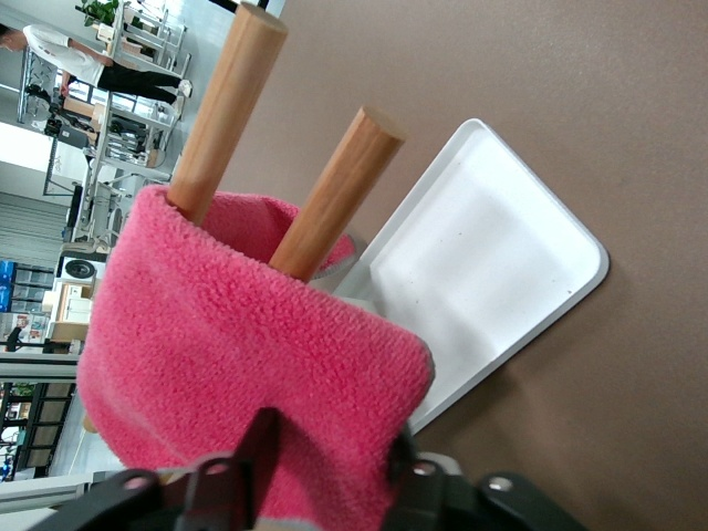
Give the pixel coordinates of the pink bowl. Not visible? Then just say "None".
None
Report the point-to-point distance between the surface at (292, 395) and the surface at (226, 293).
A straight line from the surface at (292, 395) to the surface at (226, 293) would be 3.8 cm long.
